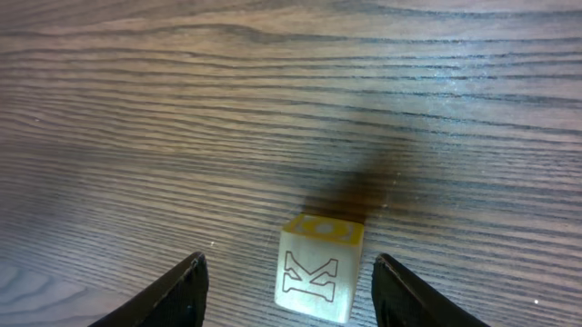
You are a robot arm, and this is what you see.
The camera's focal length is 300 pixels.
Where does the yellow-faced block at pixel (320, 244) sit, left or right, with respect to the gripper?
right
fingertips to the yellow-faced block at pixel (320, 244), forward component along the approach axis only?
1.4 centimetres
